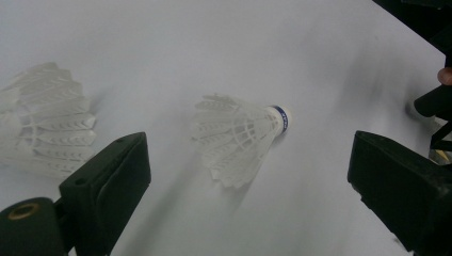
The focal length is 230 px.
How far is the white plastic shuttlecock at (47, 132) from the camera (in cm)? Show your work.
Real size ≈ 5.9 cm
Endpoints: (47, 63), (47, 174)
Size in the image = 174 - 63 = 111 px
Distance = focal length × real size / size in the image = 230 × 5.9 / 111 = 12.2 cm
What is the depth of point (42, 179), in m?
0.142
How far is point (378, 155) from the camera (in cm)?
6.9
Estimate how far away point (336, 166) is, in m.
0.211
